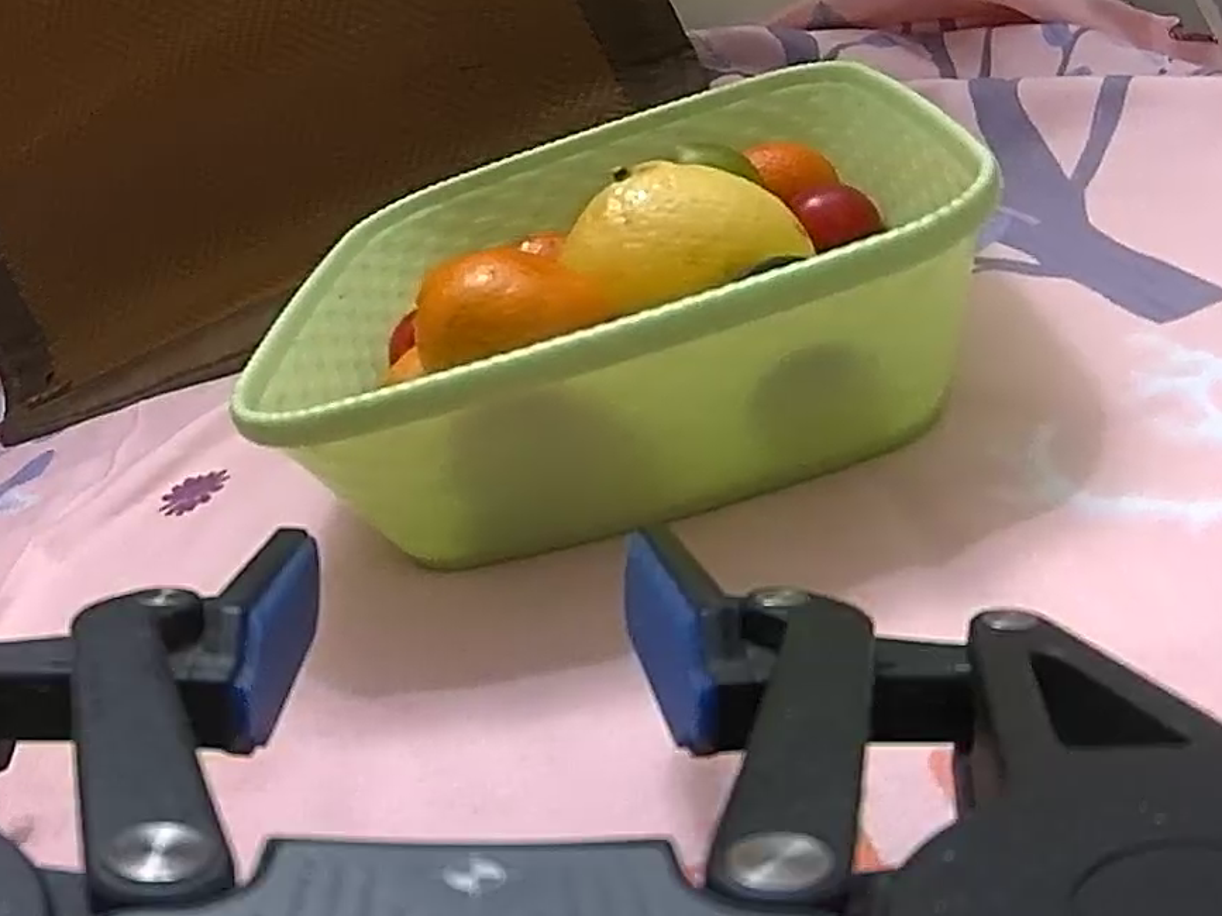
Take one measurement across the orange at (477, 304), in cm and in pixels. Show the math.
True span ≈ 3.6 cm
Edges: (416, 324), (579, 274)
Span in the image = √((579 − 416)² + (324 − 274)²) = 170 px
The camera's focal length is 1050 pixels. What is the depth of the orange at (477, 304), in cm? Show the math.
Depth = focal length × true span ÷ span in the image = 1050 × 3.6 ÷ 170 = 22.2 cm
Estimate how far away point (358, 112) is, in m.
0.484
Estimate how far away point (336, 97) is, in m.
0.482
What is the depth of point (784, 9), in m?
0.470
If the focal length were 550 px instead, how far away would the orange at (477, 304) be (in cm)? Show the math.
Depth = focal length × true span ÷ span in the image = 550 × 3.6 ÷ 170 = 11.6 cm
